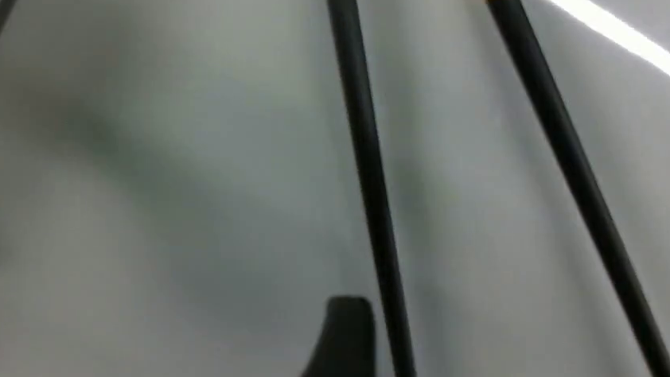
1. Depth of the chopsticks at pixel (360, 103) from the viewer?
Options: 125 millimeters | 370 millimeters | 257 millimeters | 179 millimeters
179 millimeters
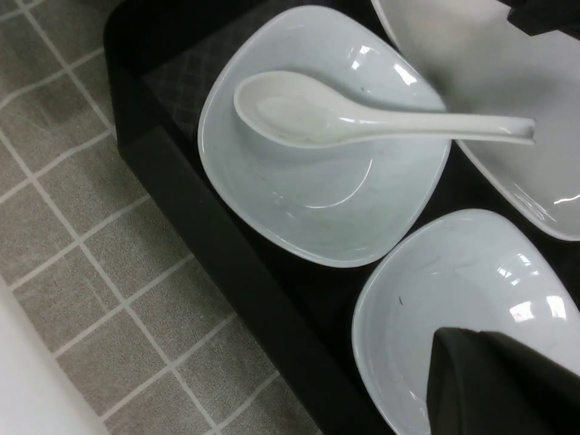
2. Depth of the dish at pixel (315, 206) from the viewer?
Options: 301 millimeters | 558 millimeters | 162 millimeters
301 millimeters
